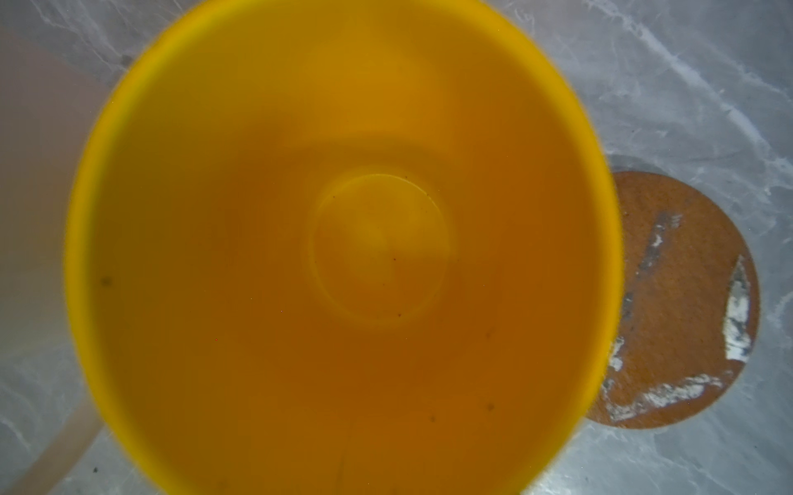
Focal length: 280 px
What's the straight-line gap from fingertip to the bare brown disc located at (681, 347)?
13.8 centimeters
